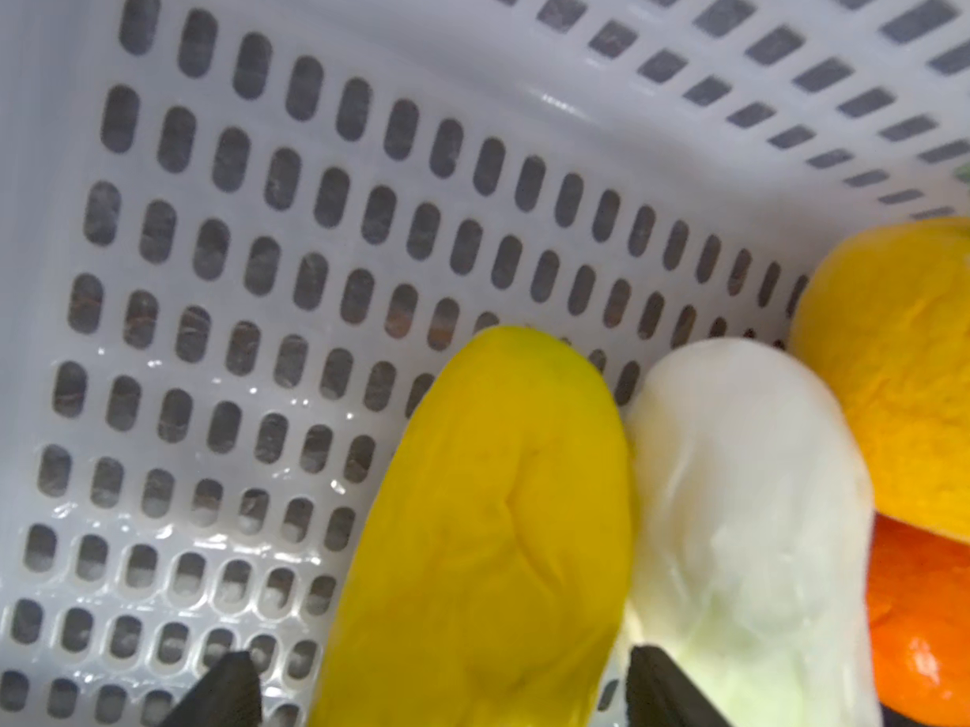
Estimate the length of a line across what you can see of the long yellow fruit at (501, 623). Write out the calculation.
Real span ≈ 4.4 cm
Opposite edges: (349, 575), (605, 657)
Apparent span = √((605 - 349)² + (657 - 575)²) = 269 px
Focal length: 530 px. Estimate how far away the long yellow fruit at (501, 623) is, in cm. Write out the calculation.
Depth = focal length × real span / apparent span = 530 × 4.4 / 269 = 8.7 cm
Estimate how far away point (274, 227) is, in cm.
10.4
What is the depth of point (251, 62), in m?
0.097
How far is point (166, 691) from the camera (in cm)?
12.2
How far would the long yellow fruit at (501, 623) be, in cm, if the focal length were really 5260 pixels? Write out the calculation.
Depth = focal length × real span / apparent span = 5260 × 4.4 / 269 = 86.0 cm
